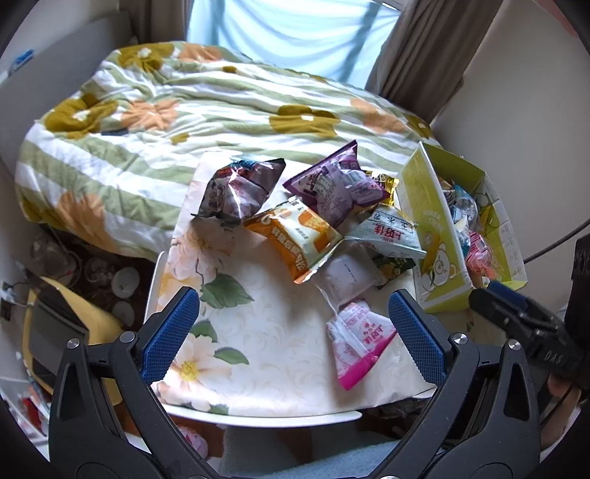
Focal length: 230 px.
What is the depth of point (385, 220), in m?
0.320
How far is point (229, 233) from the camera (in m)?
0.328
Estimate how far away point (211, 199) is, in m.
0.300
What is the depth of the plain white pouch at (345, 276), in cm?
33.1
